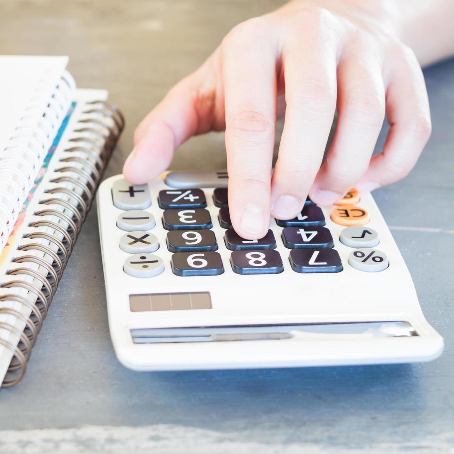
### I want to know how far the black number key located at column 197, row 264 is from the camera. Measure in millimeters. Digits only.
304

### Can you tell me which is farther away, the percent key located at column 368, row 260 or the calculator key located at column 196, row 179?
calculator key

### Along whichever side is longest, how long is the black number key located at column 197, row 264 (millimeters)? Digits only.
18

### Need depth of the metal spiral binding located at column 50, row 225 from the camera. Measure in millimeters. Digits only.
316

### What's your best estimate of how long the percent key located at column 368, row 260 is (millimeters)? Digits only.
14

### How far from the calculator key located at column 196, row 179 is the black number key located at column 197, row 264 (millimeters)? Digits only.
59

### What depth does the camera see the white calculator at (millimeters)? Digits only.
298

